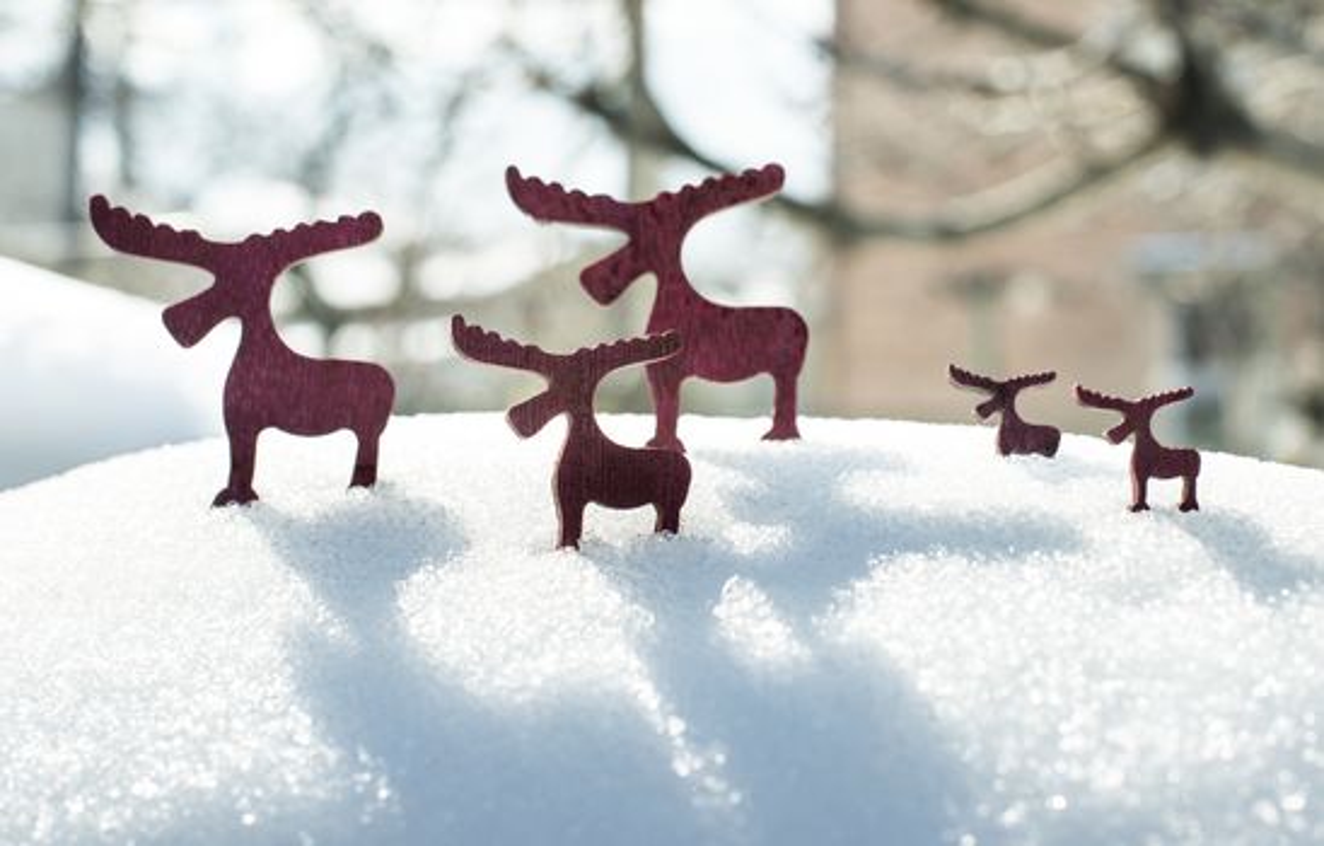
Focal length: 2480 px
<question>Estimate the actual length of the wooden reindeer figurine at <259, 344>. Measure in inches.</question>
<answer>4.3</answer>
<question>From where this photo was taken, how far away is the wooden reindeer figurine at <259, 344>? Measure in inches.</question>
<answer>27.7</answer>
